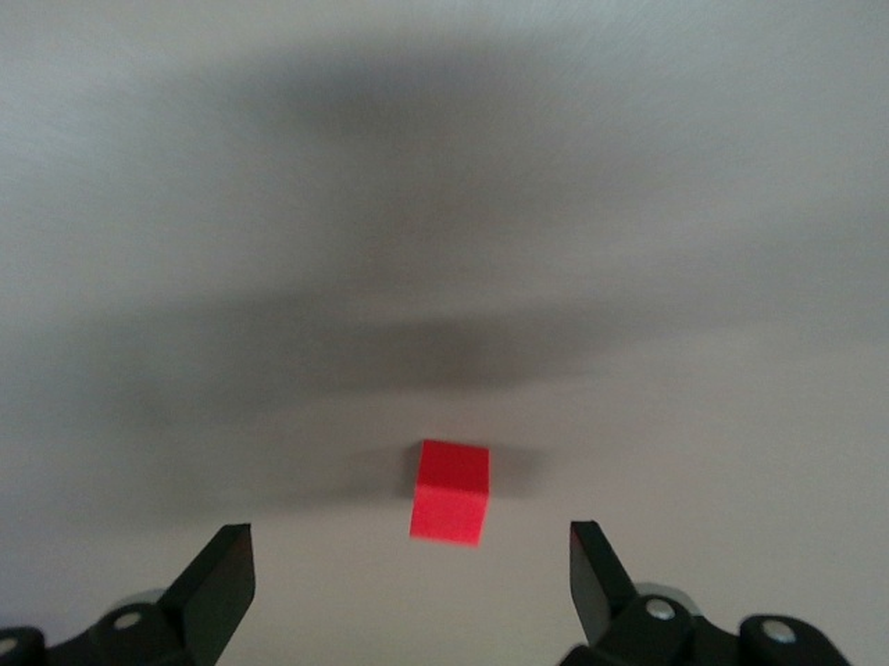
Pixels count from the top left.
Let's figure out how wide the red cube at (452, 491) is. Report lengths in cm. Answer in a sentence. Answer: Edge to edge, the red cube at (452, 491) spans 3.5 cm.
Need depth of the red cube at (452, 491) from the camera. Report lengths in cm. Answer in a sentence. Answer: Measured from the camera, the red cube at (452, 491) is 25.9 cm away.
